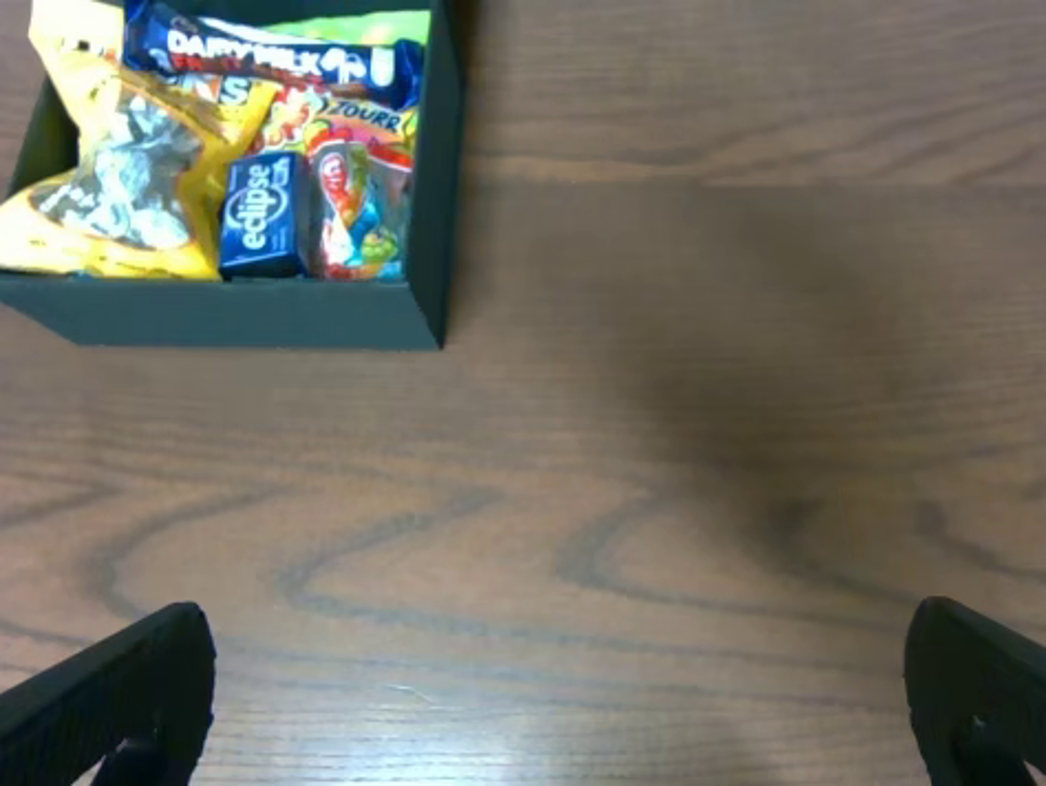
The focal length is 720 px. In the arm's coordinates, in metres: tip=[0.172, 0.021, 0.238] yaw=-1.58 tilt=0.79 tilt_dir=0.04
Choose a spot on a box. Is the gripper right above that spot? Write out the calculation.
Box: pixel (287, 312)
Where the gripper would land: (576, 660)
Gap right in the image: about -0.134 m
Gap up in the image: about 0.152 m
Image right, in the arm's axes = (cos(yaw), sin(yaw)) = (cos(-1.58), sin(-1.58)) = (-0.009, -1.000)
Image up, in the arm's axes = (-sin(yaw), cos(yaw)) = (1.000, -0.009)
Move = gap right * image right + gap up * image up = -0.134 * (-0.009, -1.000) + 0.152 * (1.000, -0.009) = (0.153, 0.133) m
Target = tip + move = (0.172, 0.021) + (0.153, 0.133) = (0.325, 0.154) m
Distance to move = sqrt(0.153^2 + 0.133^2) = 0.203 m
Lined up (within 0.02 m)? 0.203 >= 0.02, so no
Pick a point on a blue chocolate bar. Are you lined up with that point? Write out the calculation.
Blue chocolate bar: pixel (263, 250)
Where the gripper would land: (576, 660)
Gap right in the image: about -0.144 m
Gap up in the image: about 0.177 m
Image right, in the arm's axes = (cos(yaw), sin(yaw)) = (cos(-1.58), sin(-1.58)) = (-0.009, -1.000)
Image up, in the arm's axes = (-sin(yaw), cos(yaw)) = (1.000, -0.009)
Move = gap right * image right + gap up * image up = -0.144 * (-0.009, -1.000) + 0.177 * (1.000, -0.009) = (0.178, 0.142) m
Target = tip + move = (0.172, 0.021) + (0.178, 0.142) = (0.350, 0.163) m
Distance to move = sqrt(0.178^2 + 0.142^2) = 0.228 m
Lined up (within 0.02 m)? 0.228 >= 0.02, so no
